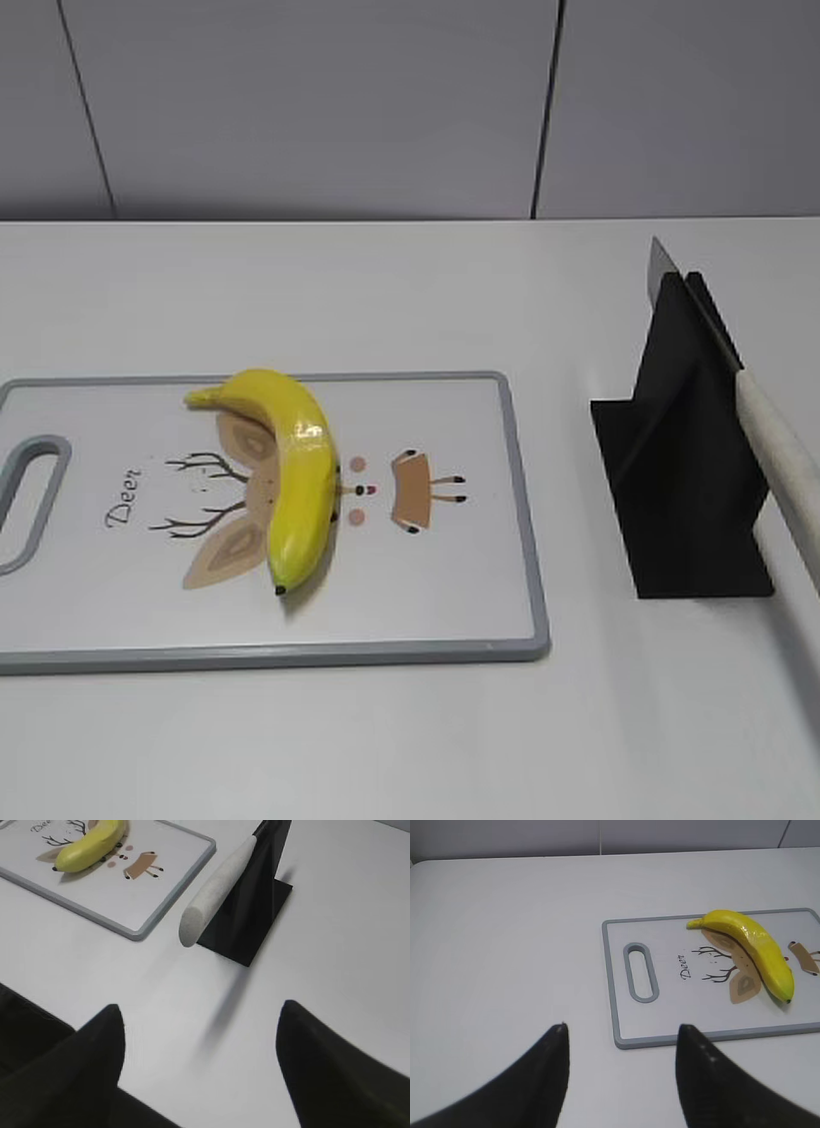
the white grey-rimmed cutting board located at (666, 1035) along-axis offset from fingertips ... 226 mm.
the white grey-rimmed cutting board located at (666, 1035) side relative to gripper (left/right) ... Right.
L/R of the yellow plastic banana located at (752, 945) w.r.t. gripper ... Right.
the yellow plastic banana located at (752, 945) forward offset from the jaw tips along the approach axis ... 331 mm.
